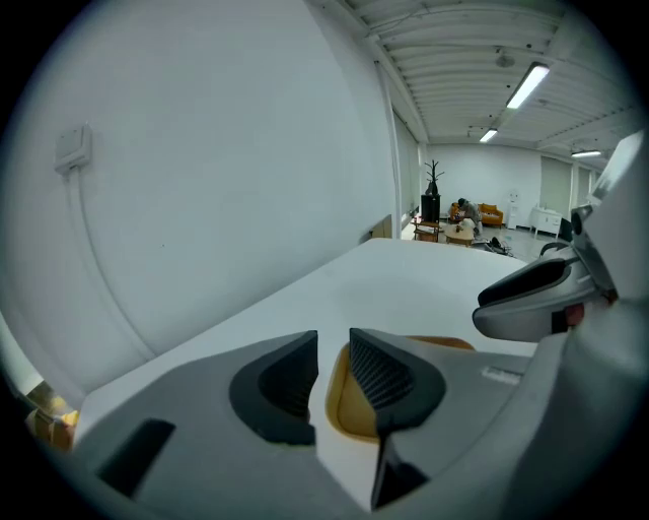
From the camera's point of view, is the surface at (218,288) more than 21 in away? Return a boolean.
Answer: false
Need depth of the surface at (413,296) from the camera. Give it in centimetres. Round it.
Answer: 31 cm
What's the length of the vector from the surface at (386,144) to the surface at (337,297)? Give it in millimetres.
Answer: 1476 mm
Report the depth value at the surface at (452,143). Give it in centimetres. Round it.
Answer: 308 cm
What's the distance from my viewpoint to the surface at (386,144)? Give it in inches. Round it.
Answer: 46 in
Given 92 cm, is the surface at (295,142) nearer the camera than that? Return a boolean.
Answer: true
